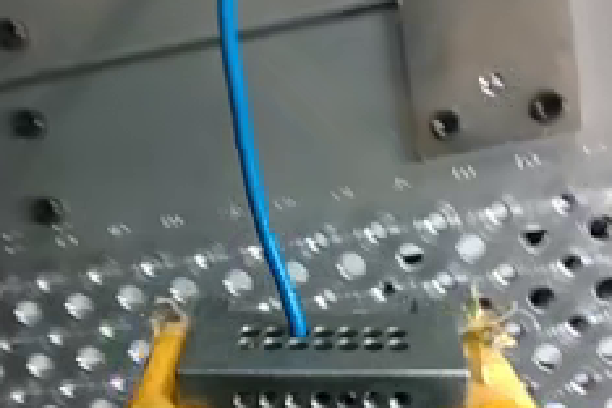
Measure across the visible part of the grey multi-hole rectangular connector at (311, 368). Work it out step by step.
Real size ≈ 4.3 cm
Opposite edges: (179, 368), (466, 368)
Size in pixels = 466 - 179 = 287 px
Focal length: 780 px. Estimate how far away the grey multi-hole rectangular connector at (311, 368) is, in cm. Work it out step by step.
Distance = focal length * real size / size in pixels = 780 * 4.3 / 287 = 11.7 cm
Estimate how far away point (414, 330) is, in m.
0.123
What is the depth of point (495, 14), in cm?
23.8
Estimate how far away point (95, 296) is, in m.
0.282
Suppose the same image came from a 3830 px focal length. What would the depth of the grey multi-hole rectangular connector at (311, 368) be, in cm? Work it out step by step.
Distance = focal length * real size / size in pixels = 3830 * 4.3 / 287 = 57.4 cm
